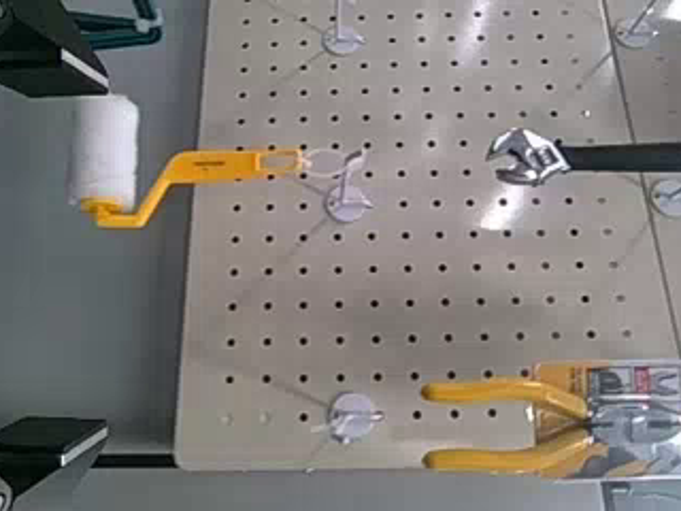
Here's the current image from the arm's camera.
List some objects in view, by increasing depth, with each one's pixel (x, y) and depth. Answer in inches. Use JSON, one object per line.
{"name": "yellow paint roller", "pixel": [105, 154], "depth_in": 11.7}
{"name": "metal pegboard hook", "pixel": [352, 418], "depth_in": 13.7}
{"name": "metal pegboard hook", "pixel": [347, 203], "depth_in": 15.5}
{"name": "metal pegboard hook", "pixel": [635, 33], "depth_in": 17.4}
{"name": "metal pegboard hook", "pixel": [343, 39], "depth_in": 17.6}

